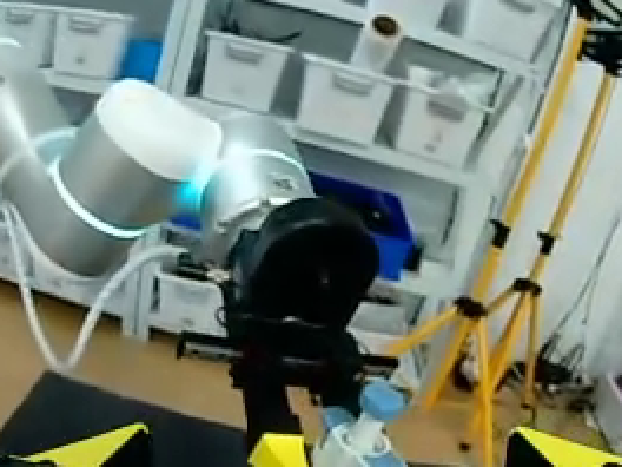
<question>Does the camera see the spot at 50,206 from a shorter distance than the spot at 418,444? Answer yes or no.</question>
<answer>yes</answer>
<question>Please identify which of the spot at 71,232 and the spot at 182,8 is nearest the camera.</question>
<answer>the spot at 71,232</answer>
<question>Which is nearer to us in this shot, the spot at 611,180 or the spot at 8,321?</question>
<answer>the spot at 8,321</answer>
<question>How distant is the spot at 8,321 from the spot at 50,206? (Unit: feet)</question>
<answer>5.6 feet</answer>
<question>Find the distance between the spot at 519,147 and the camera. (Unit: feet)</question>
<answer>4.9 feet</answer>
<question>Roughly how far is the spot at 611,180 from the spot at 182,8 in the actual scene? (Unit: feet)</question>
<answer>6.5 feet</answer>
<question>Any idea how far the spot at 71,232 is from the spot at 519,147? (Unit: feet)</question>
<answer>4.8 feet</answer>
